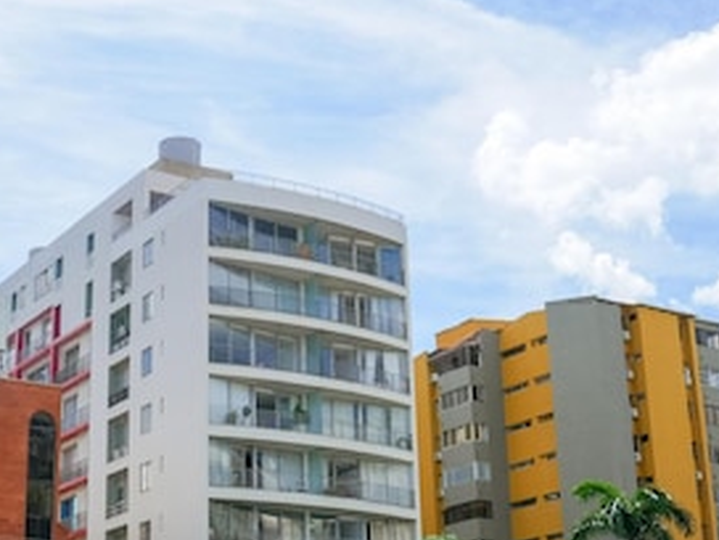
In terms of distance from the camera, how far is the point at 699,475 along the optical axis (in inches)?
3180

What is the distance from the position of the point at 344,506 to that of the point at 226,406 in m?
6.61

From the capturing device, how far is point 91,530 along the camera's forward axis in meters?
67.1

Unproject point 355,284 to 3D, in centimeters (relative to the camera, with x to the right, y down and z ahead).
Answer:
(-20, 66, 6609)

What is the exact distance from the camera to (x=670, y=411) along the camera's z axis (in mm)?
80809

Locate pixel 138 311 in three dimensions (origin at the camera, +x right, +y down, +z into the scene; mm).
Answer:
(-10088, 1876, 66560)

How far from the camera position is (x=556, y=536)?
258ft

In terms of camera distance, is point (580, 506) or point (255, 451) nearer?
point (255, 451)

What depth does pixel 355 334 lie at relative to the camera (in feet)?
214

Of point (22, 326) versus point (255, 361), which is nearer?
point (255, 361)

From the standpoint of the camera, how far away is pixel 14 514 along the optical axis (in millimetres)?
53937

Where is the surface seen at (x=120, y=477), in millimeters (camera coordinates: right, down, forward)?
(-10890, 9454, 66203)

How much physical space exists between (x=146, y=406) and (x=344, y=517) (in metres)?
10.0

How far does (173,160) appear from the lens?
72.9 meters

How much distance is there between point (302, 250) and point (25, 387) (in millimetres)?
15174

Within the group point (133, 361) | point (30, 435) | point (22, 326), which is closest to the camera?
point (30, 435)

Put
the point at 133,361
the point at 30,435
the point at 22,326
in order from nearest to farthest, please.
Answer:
the point at 30,435
the point at 133,361
the point at 22,326

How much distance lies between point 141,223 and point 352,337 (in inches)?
450

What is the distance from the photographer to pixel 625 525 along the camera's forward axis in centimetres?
6344

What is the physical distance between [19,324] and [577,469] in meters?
30.9

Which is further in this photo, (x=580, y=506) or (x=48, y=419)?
(x=580, y=506)

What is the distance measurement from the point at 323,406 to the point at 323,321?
369 centimetres

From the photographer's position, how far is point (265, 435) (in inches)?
2407
